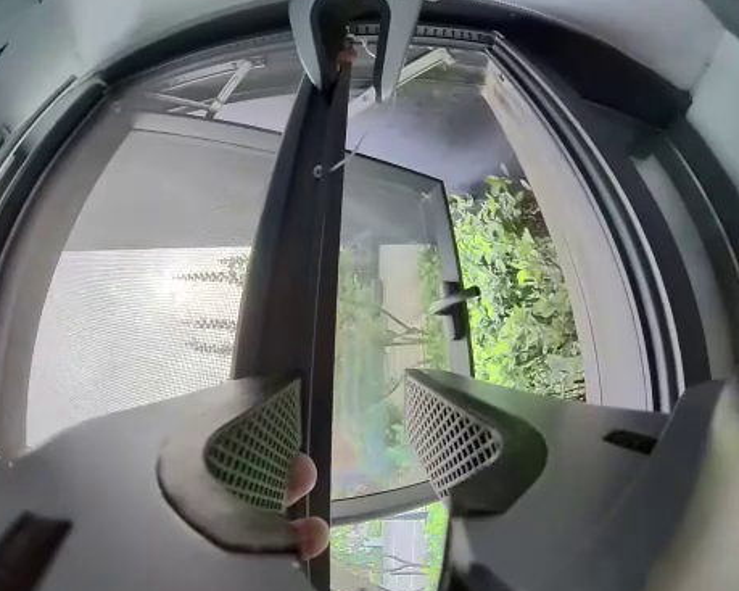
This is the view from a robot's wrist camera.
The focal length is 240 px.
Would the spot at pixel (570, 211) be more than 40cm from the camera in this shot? no
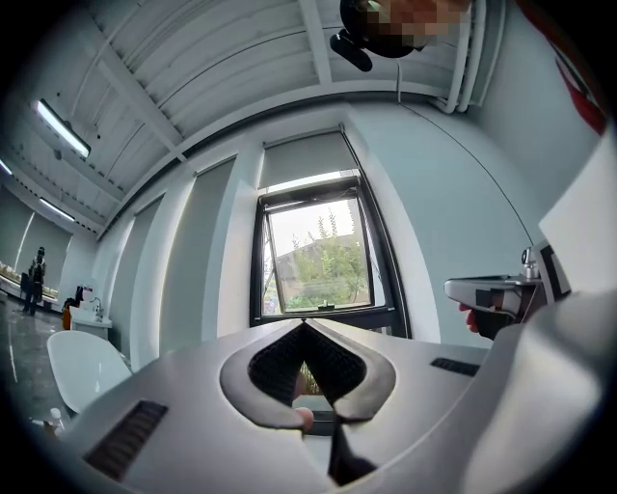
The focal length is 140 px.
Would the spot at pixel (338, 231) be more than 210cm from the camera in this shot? no
